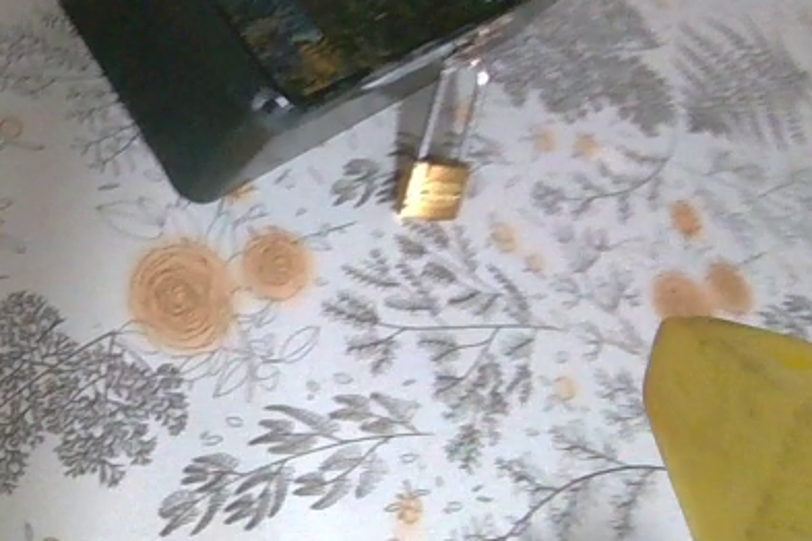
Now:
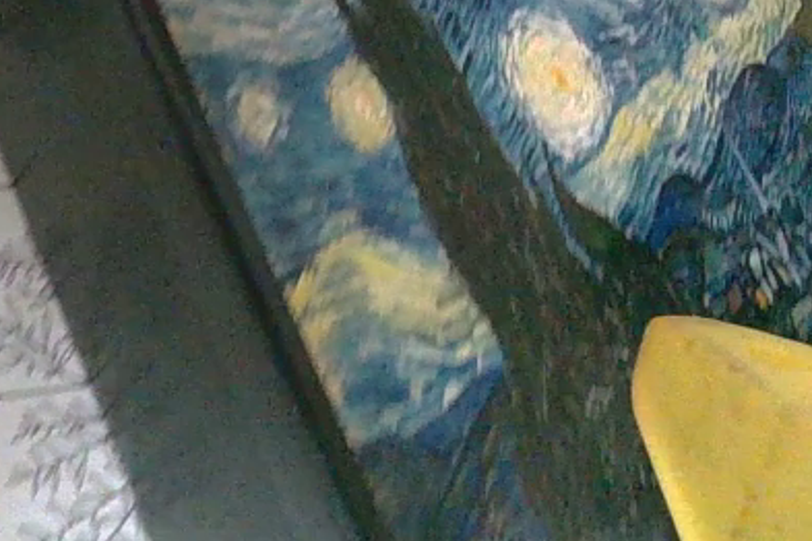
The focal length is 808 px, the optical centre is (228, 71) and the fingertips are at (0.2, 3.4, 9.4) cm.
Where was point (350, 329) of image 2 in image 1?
out of view
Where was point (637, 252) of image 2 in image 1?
out of view
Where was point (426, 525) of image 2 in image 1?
[241, 8]
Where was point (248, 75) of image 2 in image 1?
out of view
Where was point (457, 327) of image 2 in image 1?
out of view
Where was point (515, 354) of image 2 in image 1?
out of view
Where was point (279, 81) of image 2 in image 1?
out of view
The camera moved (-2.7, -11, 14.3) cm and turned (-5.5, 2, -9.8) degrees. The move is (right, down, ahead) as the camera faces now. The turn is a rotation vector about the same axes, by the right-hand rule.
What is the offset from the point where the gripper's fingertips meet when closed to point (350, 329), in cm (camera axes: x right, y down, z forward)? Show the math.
Same point in image 1: out of view, so can't triangulate
Depth by eye ~ 12.0 cm
Right of the camera = (x - centre x) * depth / focal length = (350 - 228) * 12.0 / 808 = 1.8 cm
Down from the camera = (y - centre y) * depth / focal length = (329 - 71) * 12.0 / 808 = 3.8 cm
Offset = (right, down, depth) - fingertips = (1.8, 3.8, 12.0) - (0.2, 3.4, 9.4) = (1.6, 0.4, 2.6) cm
Between the fingers? no
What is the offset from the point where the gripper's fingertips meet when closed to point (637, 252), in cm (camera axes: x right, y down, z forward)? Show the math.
Same point in image 1: out of view, so can't triangulate
Depth by eye ~ 15.9 cm
Right of the camera = (x - centre x) * depth / focal length = (637 - 228) * 15.9 / 808 = 8.0 cm
Down from the camera = (y - centre y) * depth / focal length = (252 - 71) * 15.9 / 808 = 3.6 cm
Offset = (right, down, depth) - fingertips = (8.0, 3.6, 15.9) - (0.2, 3.4, 9.4) = (7.8, 0.2, 6.5) cm
Between the fingers? no
